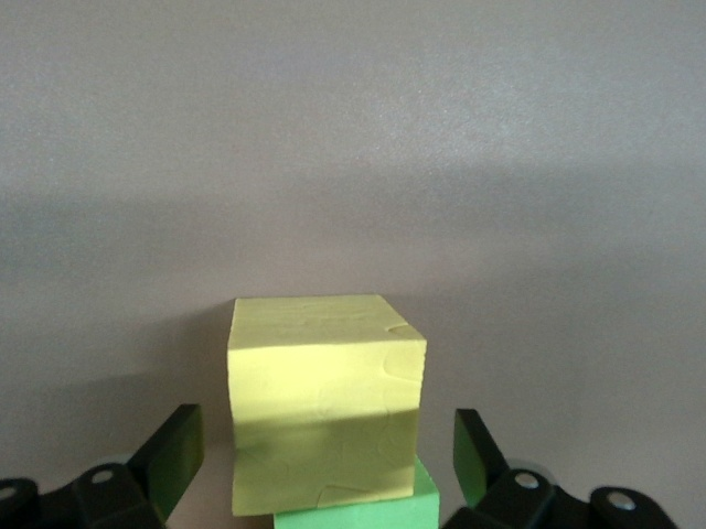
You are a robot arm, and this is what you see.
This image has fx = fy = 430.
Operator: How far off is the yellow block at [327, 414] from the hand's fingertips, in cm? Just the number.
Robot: 3.7
